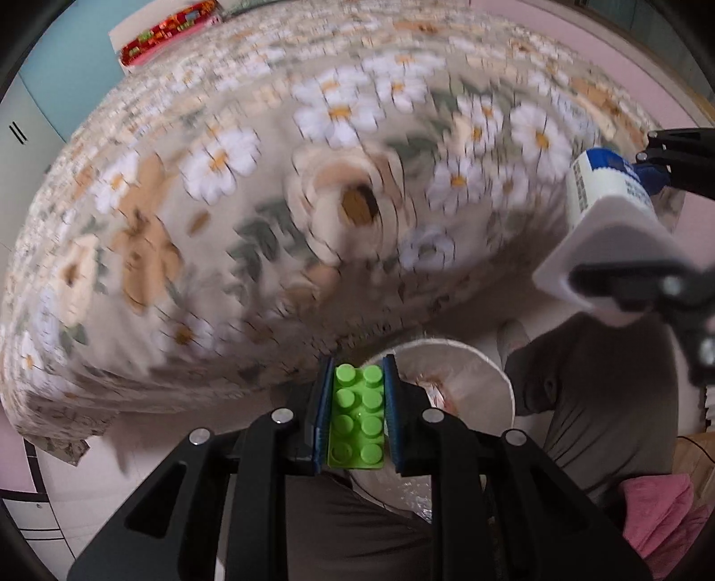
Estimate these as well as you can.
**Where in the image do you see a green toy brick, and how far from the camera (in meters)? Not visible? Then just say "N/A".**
(x=356, y=414), 0.098 metres

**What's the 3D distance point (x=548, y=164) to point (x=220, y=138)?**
0.277 metres

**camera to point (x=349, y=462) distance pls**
0.088 metres

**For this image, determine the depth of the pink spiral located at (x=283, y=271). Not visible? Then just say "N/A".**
N/A

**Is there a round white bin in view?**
yes

